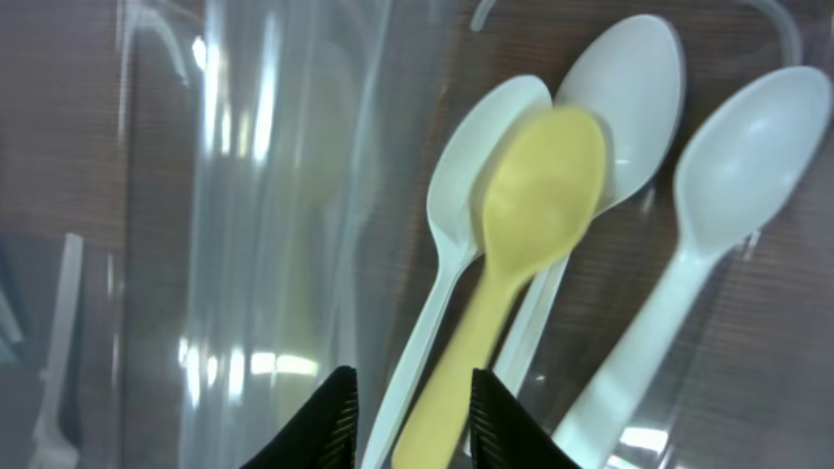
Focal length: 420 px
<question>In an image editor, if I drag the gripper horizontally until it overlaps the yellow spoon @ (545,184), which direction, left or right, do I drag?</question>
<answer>Right.</answer>
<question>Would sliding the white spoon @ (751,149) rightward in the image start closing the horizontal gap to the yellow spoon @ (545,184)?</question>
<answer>No.</answer>
